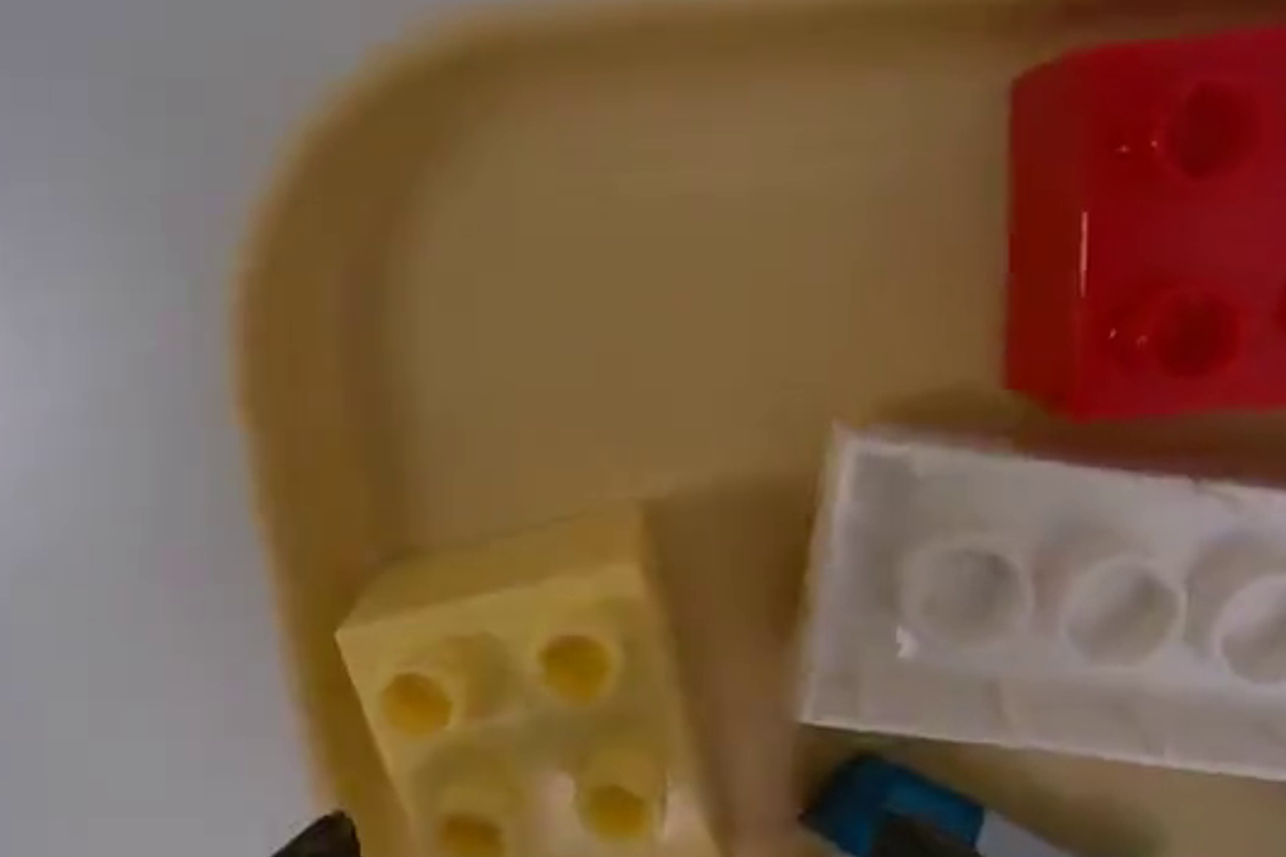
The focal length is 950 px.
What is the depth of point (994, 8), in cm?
9.1
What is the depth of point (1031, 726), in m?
0.104
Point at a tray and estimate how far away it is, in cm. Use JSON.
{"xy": [671, 239], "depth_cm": 10.3}
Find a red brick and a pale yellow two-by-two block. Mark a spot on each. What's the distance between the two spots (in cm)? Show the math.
Red brick: pixel (1180, 230), depth ≈ 8.4 cm
Pale yellow two-by-two block: pixel (541, 726), depth ≈ 10.0 cm
Difference in the image plane ≈ 7.5 cm
Depth difference = 10.0 − 8.4 = 1.6 cm
Total distance = √(difference in the image plane² + depth difference²) = √(7.5² + 1.6²) = 7.7 cm
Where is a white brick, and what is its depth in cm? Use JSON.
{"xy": [1106, 609], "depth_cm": 10.1}
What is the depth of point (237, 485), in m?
0.114
